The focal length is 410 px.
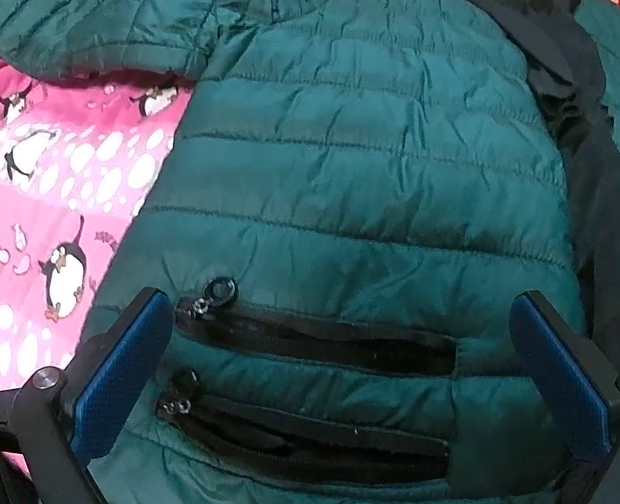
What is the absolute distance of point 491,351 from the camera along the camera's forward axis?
0.14 metres

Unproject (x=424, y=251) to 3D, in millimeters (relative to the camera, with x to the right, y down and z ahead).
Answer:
(48, 0, 165)

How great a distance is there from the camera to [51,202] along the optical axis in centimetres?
22.3

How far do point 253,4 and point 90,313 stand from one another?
0.21m

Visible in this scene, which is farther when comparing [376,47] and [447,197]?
[376,47]

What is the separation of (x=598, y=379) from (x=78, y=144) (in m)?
0.30

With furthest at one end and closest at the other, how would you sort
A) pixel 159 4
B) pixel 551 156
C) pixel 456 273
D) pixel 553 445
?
pixel 159 4 → pixel 551 156 → pixel 456 273 → pixel 553 445

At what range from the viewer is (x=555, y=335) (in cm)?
8.5

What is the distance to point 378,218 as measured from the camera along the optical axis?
0.17 meters

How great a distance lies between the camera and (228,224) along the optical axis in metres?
0.18

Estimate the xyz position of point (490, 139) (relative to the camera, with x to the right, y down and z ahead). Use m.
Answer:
(0.095, -0.058, 0.193)

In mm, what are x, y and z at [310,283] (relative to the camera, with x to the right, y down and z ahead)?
(0, 13, 164)

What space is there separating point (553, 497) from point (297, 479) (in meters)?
0.10

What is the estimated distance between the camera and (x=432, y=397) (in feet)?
0.46

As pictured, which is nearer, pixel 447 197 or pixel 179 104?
pixel 447 197

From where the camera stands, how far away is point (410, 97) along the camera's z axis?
20.8 centimetres

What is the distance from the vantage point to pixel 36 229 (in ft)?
0.71

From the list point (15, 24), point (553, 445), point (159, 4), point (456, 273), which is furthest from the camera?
point (15, 24)

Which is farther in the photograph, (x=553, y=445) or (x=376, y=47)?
(x=376, y=47)

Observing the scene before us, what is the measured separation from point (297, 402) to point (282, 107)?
0.478ft

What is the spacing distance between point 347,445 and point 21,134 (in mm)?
320

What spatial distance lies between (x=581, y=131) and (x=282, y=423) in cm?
21.9

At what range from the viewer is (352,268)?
0.17 meters
